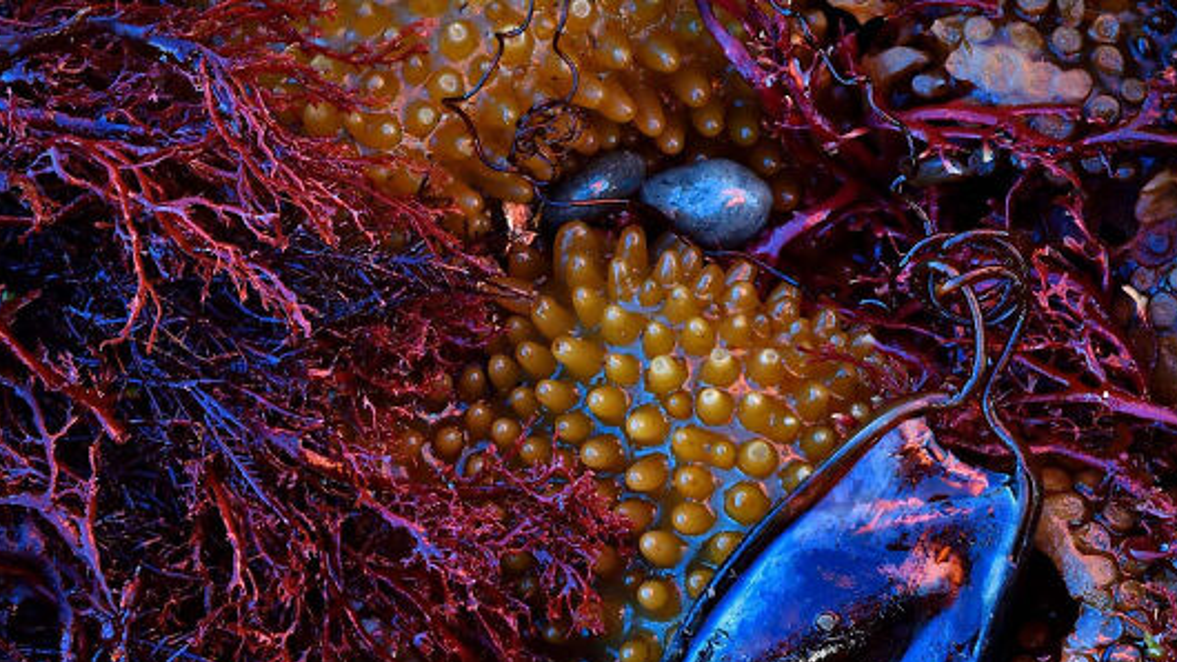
[request] Depth of the small gray pebble near (711,201) from the viewer? Give it in inches. Reply in plain English.
[reply] The small gray pebble near (711,201) lies at roughly 9.6 in from the camera.
[request] distance from pixel (1082,398) to the small gray pebble near (711,201)? Give it in inches. Reply in plain English.
[reply] The small gray pebble near (711,201) lies at a distance from pixel (1082,398) of about 2.0 in.
[request] Say the depth of pixel (280,389). Give it in inches. Reply in plain English.
[reply] The camera depth at pixel (280,389) is 8.6 in.
[request] Please tell me the depth of pixel (878,367) as seen from the camera. Give it in inches. Reply in plain English.
[reply] From the viewpoint of this photo, pixel (878,367) is 9.4 in away.
[request] Give me the depth of pixel (1173,456). Give it in inches. Reply in plain English.
[reply] As far as I can tell, pixel (1173,456) is 9.4 in from the camera.
[request] What distance separates pixel (1082,398) from the camera? Give it in inches. Reply in plain English.
[reply] Pixel (1082,398) has a depth from the camera of 9.2 in.
[request] Now find how far pixel (1173,456) is from pixel (280,389). Give it in inches. Reply in plain English.
[reply] A string stretched from pixel (280,389) to pixel (1173,456) would measure 4.1 in.
